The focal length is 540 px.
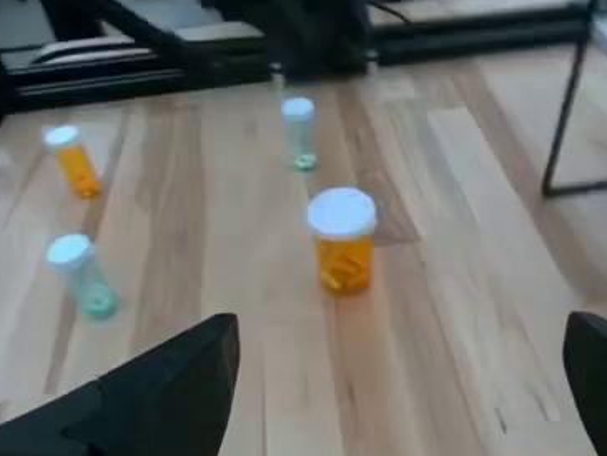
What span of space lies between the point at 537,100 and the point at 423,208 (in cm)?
21.6

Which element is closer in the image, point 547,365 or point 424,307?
point 547,365

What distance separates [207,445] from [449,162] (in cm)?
43.9

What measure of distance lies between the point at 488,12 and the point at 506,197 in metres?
0.354

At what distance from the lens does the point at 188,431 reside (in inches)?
3.19

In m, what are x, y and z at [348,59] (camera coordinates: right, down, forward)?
(0.053, -0.195, 0.625)

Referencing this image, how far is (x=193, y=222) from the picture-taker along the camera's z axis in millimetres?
469

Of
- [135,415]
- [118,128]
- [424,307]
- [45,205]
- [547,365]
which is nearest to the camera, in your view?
[135,415]

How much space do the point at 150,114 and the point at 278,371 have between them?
37.5cm

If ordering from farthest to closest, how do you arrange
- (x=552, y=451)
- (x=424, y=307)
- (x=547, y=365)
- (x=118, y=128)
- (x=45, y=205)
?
(x=118, y=128), (x=45, y=205), (x=424, y=307), (x=547, y=365), (x=552, y=451)

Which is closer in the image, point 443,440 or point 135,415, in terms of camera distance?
point 135,415

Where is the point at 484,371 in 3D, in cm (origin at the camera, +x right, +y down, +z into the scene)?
(11.5, 9.1, 32.8)

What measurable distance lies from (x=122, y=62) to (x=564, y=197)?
524mm

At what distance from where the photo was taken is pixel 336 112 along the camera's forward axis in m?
0.575

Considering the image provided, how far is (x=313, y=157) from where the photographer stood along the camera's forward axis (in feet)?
1.650

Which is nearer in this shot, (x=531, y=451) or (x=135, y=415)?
(x=135, y=415)

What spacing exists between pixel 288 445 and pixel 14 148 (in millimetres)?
450

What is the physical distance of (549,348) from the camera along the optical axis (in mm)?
333

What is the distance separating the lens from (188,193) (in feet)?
1.632

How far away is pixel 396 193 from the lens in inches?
18.27

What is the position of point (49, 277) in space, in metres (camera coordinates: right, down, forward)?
(-0.197, 0.039, 0.439)

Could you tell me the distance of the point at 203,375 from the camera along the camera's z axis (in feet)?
0.282

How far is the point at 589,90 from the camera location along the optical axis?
55.7 centimetres
